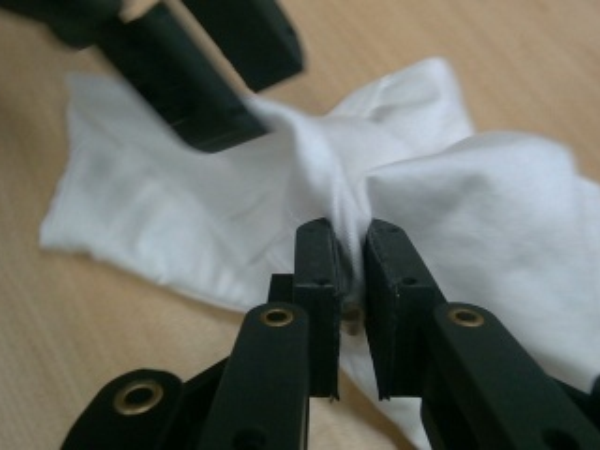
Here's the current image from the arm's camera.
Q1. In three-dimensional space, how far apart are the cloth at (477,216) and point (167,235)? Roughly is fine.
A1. Somewhere around 11 cm.

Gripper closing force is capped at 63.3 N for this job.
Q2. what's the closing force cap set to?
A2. 63.3 N

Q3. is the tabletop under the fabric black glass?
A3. no, it's light wood-look

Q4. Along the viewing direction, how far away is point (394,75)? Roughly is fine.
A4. Somewhere near 22 cm.

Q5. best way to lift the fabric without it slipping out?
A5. pinch a thick fold, lift slowly

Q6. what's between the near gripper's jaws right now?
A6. a fold of white cloth

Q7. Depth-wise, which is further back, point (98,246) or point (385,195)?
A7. The farther one is point (98,246).

